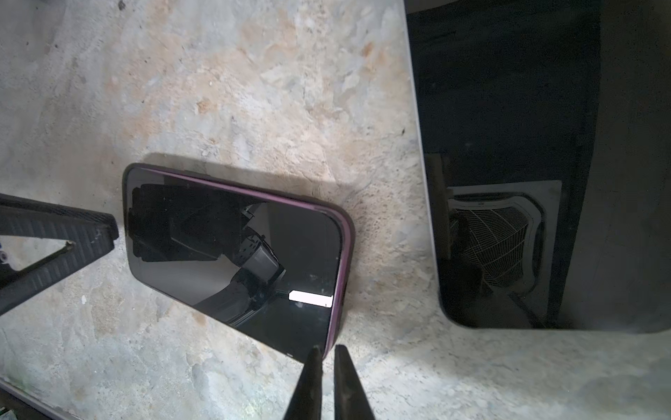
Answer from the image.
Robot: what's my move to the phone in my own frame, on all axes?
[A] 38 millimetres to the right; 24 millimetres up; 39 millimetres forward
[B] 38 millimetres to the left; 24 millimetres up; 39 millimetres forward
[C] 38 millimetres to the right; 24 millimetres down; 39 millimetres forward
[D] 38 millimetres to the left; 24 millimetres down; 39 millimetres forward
B
